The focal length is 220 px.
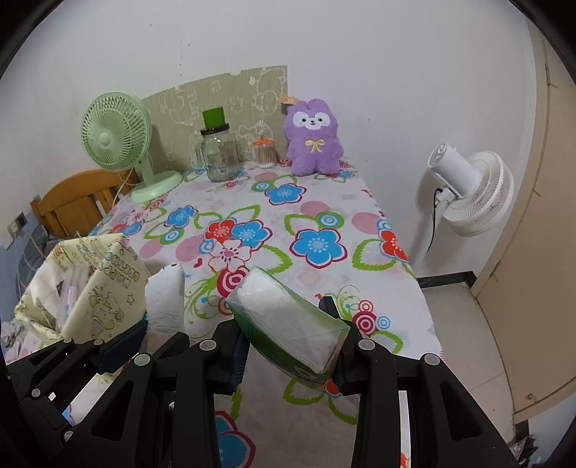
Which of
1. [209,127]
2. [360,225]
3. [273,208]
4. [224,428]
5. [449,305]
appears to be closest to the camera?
[224,428]

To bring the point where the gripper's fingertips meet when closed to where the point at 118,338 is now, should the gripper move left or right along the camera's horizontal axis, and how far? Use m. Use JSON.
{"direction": "left", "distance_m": 0.107}

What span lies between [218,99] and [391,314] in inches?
25.28

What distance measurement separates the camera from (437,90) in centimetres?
43.3

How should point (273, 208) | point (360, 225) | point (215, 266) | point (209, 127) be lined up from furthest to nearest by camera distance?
point (209, 127) > point (273, 208) > point (360, 225) > point (215, 266)

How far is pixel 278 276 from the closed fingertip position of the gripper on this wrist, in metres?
0.147

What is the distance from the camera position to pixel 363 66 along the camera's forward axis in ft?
1.407

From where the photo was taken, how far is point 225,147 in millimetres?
477

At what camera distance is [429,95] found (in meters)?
0.451

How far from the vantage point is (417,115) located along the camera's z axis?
1.647 feet

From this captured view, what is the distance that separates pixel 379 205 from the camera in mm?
717

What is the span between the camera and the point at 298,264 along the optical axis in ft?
0.949

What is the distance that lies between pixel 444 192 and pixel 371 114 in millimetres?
308

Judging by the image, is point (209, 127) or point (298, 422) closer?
point (298, 422)

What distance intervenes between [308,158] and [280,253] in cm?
27.5

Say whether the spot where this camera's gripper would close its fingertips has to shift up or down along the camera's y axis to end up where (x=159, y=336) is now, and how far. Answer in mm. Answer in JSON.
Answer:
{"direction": "down", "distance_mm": 25}

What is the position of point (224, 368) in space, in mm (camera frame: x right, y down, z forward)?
(-22, 44, 70)

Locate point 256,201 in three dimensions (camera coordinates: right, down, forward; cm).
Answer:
(-5.9, -8.8, 42.5)

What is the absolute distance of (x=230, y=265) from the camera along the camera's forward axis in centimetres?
29.7

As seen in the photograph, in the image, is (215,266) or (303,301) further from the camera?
(215,266)

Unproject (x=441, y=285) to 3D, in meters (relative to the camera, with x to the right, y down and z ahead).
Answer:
(0.890, 0.224, 1.033)

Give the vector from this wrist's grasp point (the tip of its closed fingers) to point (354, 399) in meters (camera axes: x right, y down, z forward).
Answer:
(0.060, 0.098, 0.026)

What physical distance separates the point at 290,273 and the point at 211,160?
1.192 ft

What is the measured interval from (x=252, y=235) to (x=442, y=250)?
0.962 metres

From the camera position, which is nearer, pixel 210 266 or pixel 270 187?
pixel 210 266

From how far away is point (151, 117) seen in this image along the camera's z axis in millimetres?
512

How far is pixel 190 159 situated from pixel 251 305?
0.675m
